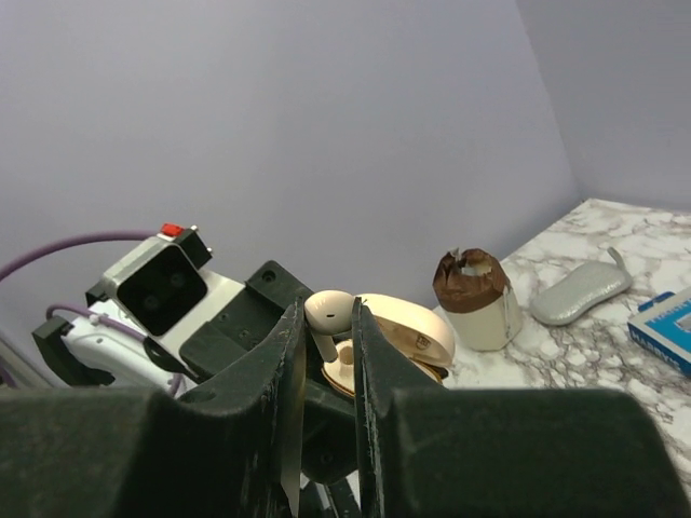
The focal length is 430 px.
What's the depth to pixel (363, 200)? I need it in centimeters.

around 77.6 cm

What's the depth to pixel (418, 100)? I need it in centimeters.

around 76.2 cm

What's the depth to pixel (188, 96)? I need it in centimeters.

around 64.9 cm

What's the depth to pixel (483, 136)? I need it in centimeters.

around 81.9 cm

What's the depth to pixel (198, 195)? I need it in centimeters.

around 68.8 cm

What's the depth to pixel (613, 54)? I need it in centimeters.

around 68.2 cm

